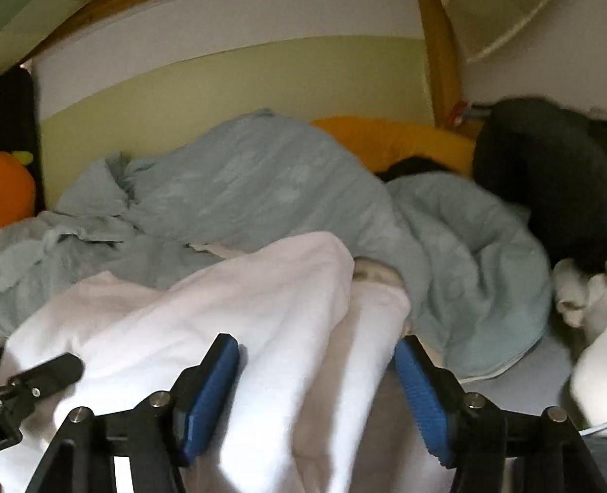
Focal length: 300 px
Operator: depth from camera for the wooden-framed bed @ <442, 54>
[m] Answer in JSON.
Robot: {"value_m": 0.75}
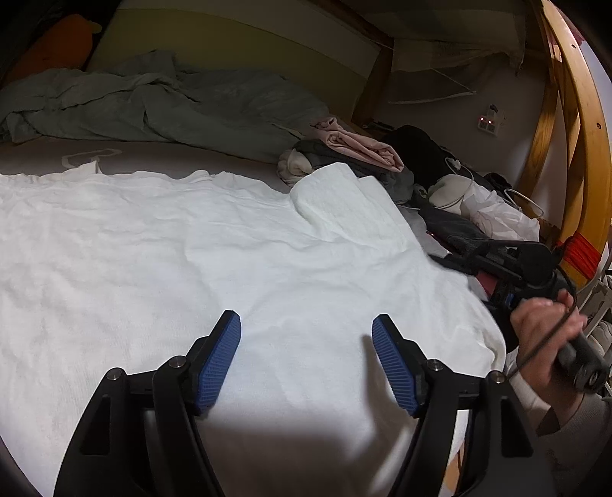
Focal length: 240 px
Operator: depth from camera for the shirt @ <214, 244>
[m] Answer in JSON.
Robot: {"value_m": 0.15}
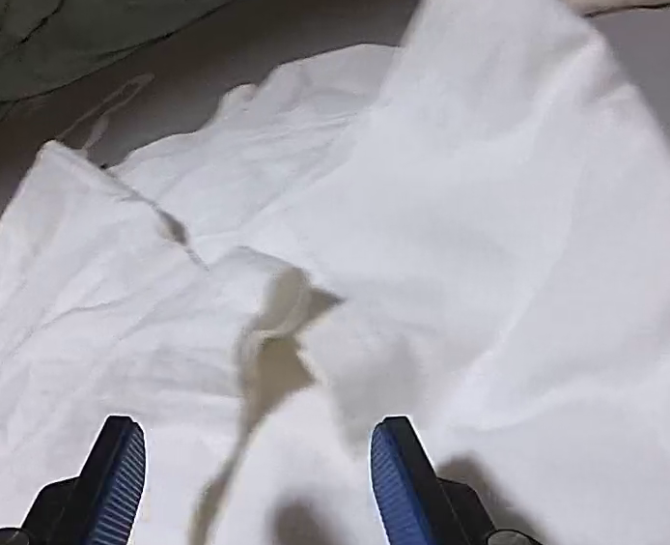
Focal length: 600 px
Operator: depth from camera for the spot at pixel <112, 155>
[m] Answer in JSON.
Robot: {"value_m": 0.41}
